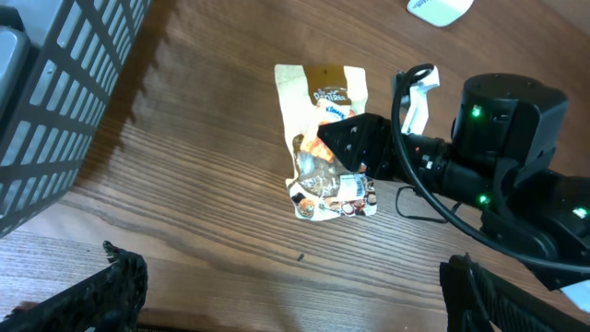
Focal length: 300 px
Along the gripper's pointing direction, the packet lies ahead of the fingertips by 15 inches.
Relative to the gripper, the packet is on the right.
